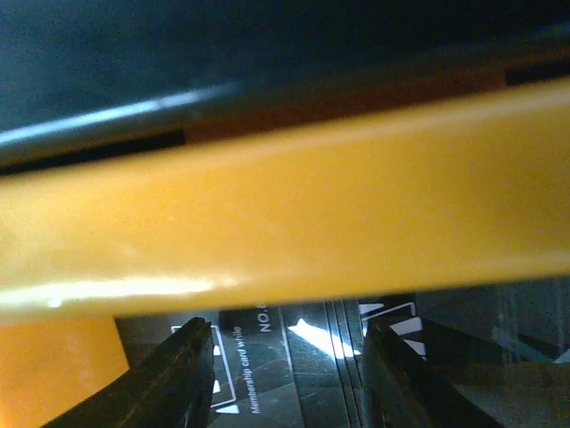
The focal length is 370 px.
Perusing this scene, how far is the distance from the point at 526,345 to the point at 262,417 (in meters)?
0.07

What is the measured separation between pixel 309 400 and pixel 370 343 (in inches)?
1.17

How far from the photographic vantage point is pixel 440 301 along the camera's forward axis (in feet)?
0.29

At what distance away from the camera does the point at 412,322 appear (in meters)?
0.09

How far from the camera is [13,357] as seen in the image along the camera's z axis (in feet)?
0.26

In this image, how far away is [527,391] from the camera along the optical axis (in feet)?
0.30

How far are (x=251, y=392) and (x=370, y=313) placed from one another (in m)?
0.04

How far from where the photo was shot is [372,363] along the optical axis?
84mm

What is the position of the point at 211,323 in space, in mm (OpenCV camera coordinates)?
(-19, 28, 94)

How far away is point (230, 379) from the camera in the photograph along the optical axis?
0.11 meters

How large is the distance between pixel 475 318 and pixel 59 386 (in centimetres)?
10.3

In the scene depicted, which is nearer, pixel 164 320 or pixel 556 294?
pixel 556 294

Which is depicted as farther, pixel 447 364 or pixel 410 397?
pixel 447 364

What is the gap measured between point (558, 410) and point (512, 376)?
15 millimetres

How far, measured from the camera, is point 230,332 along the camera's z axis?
0.333ft

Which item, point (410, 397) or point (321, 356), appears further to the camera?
point (321, 356)

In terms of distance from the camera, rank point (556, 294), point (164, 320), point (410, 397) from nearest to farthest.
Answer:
point (410, 397)
point (556, 294)
point (164, 320)

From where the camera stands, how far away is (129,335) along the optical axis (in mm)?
109

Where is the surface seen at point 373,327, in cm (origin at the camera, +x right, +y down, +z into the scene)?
(2.1, 2.7, 8.7)

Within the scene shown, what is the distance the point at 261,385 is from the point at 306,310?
0.095 ft

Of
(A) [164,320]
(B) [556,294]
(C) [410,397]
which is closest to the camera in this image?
(C) [410,397]

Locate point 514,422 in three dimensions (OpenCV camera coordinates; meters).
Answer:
(0.059, 0.054, 0.094)

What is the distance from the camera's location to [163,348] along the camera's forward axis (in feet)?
0.23
